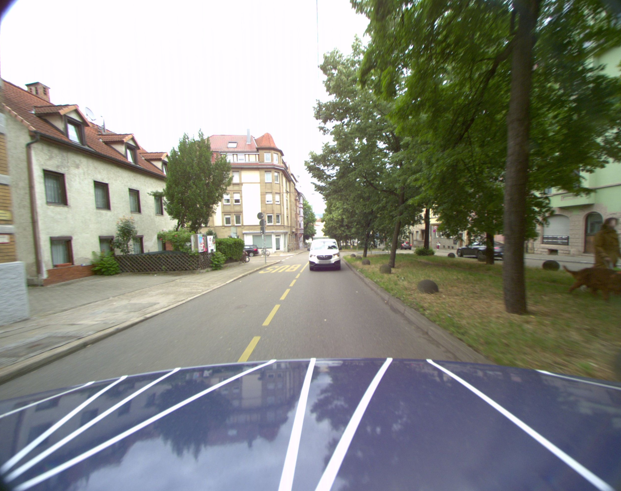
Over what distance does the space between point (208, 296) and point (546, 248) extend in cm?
2525

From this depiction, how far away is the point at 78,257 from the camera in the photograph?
11557 millimetres

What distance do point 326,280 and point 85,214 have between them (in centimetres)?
1300

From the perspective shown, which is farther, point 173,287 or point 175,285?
point 175,285

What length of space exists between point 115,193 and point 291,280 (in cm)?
1230

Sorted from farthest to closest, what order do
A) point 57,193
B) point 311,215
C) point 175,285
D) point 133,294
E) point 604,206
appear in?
1. point 311,215
2. point 604,206
3. point 57,193
4. point 175,285
5. point 133,294

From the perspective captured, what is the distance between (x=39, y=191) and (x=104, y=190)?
3237 mm

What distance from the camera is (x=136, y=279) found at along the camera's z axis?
39.2 ft

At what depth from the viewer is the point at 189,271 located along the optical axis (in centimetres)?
1462

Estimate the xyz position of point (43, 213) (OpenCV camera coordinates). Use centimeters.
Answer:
(-1187, -141, 1023)

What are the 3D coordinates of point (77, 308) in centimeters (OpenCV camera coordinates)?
(-687, 185, 676)

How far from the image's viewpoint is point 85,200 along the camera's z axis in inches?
472

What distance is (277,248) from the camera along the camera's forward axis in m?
35.8

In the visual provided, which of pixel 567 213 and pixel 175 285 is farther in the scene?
pixel 567 213

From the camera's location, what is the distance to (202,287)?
31.6 feet

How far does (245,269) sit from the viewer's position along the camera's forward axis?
1538cm

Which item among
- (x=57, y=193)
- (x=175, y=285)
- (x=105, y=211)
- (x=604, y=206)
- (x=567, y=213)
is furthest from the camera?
(x=567, y=213)

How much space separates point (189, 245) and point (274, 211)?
72.9ft

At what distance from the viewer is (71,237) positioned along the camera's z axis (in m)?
11.3

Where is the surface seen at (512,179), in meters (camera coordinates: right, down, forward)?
(3.42, -1.11, 3.79)

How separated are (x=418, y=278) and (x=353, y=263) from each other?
22.3ft

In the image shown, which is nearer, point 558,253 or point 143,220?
point 143,220

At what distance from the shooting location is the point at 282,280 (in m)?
10.5
